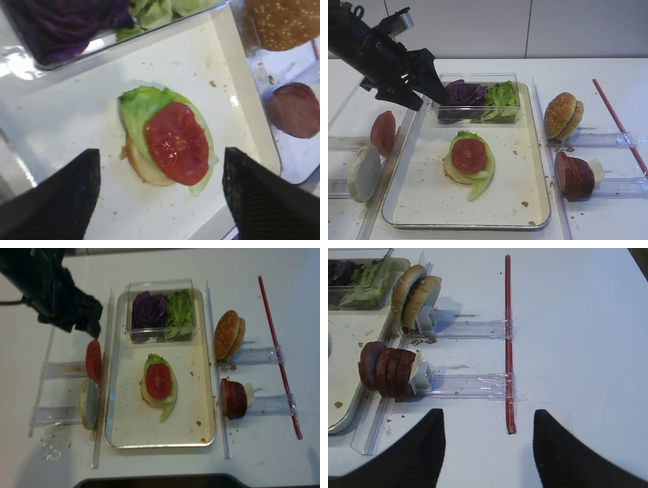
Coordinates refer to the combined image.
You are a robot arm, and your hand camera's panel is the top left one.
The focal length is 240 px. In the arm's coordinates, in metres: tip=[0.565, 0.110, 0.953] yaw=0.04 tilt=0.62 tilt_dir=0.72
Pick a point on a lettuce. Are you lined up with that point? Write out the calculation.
Lettuce: at (137, 105)
Where the gripper would land, going straight down: (98, 139)
Gap right in the picture ≈ 0.029 m
Gap up in the picture ≈ 0.031 m
Picture right, in the arm's axes = (cos(yaw), sin(yaw)) = (cos(0.04), sin(0.04)) = (0.999, 0.040)
Picture up, in the arm's axes = (-sin(yaw), cos(yaw)) = (-0.040, 0.999)
Move = gap right × picture right + gap up × picture up = 0.029 × (0.999, 0.040) + 0.031 × (-0.040, 0.999) = (0.028, 0.032) m
New position = tip + move = (0.565, 0.110) + (0.028, 0.032) = (0.593, 0.142) m
Distance to move = √(0.028² + 0.032²) = 0.043 m
Lined up (within 0.02 m)? 0.043 ≥ 0.02, so no
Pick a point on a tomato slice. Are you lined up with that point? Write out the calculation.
Tomato slice: at (176, 142)
Where the gripper would land, going straight down: (98, 139)
Gap right in the picture ≈ 0.063 m
Gap up in the picture ≈ -0.004 m
Picture right, in the arm's axes = (cos(yaw), sin(yaw)) = (cos(0.04), sin(0.04)) = (0.999, 0.040)
Picture up, in the arm's axes = (-sin(yaw), cos(yaw)) = (-0.040, 0.999)
Move = gap right × picture right + gap up × picture up = 0.063 × (0.999, 0.040) + (-0.004) × (-0.040, 0.999) = (0.063, -0.001) m
New position = tip + move = (0.565, 0.110) + (0.063, -0.001) = (0.628, 0.109) m
Distance to move = √(0.063² + (-0.001)²) = 0.063 m
Lined up (within 0.02 m)? 0.063 ≥ 0.02, so no
